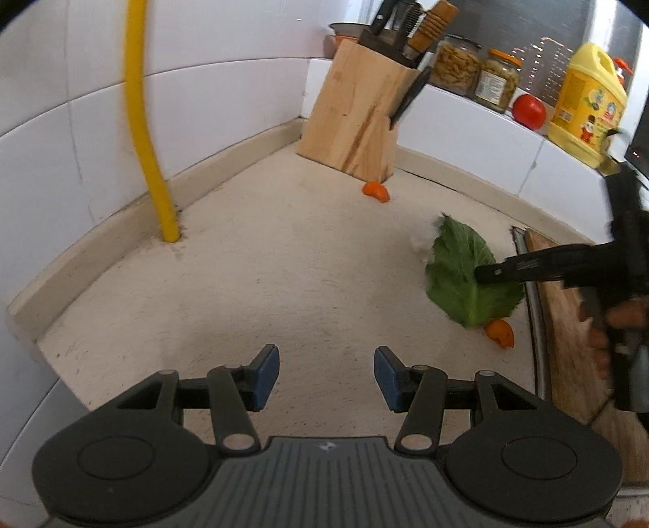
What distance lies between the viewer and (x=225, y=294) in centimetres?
25.7

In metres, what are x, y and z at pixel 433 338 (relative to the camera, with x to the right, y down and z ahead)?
(0.097, 0.052, 0.262)

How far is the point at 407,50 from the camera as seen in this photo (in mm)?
303

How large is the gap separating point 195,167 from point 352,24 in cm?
36.7

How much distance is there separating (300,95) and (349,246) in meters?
0.366

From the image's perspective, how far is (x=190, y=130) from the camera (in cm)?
30.1

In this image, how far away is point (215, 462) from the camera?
0.179 ft

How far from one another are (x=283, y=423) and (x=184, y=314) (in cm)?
12.2

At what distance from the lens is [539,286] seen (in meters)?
0.331

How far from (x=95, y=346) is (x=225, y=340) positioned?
0.382 ft

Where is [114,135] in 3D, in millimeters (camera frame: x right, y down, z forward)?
(-197, -136, 206)

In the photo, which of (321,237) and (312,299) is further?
(321,237)

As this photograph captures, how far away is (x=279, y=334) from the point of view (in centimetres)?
23.9

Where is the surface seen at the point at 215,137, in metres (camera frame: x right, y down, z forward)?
(-0.147, -0.191, 0.350)

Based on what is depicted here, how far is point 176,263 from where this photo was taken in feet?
0.892

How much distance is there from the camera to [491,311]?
26.9 cm

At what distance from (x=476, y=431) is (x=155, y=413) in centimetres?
8.1

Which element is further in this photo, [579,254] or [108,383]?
[579,254]

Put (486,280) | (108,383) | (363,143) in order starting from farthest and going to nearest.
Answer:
(363,143), (486,280), (108,383)

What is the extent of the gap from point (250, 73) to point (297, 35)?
140 mm

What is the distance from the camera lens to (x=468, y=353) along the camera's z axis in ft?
0.838

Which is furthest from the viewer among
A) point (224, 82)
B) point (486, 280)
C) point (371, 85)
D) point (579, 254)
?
point (371, 85)

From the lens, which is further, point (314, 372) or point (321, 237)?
point (321, 237)
